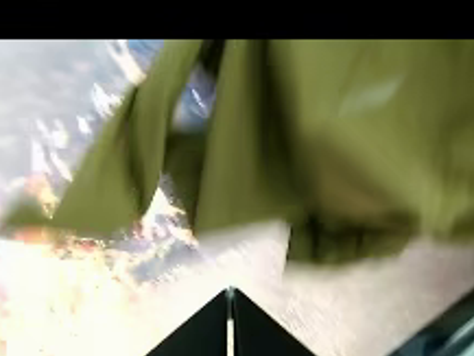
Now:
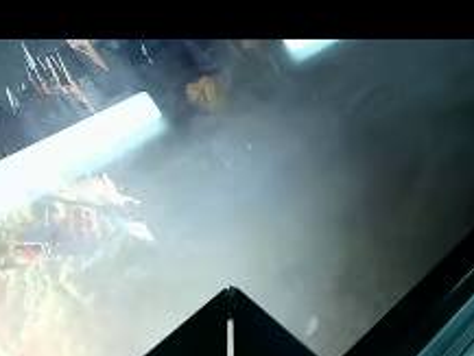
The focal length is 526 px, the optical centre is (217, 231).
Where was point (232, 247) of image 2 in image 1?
[259, 274]
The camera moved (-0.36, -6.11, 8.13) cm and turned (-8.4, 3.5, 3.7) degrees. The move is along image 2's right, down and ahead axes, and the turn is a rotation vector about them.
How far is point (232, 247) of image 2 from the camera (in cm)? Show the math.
Match in image 1: (259, 274)
Lens distortion: small
Without the rotation = (259, 274) rotated by (8.4, -3.5, -3.7) degrees = (227, 195)
Disparity in y = 195 - 247 = -52 px
Pixels from centre = 195 - 231 = -36 px
Depth = (focal length × move down - pixels from centre × move ahead) / disparity = (526 × (-6.11) - (-36) × 8.13) / (-52) = (-3213.86 - (-292.68)) / (-52) = -2921.18 / (-52) = 56.2 cm
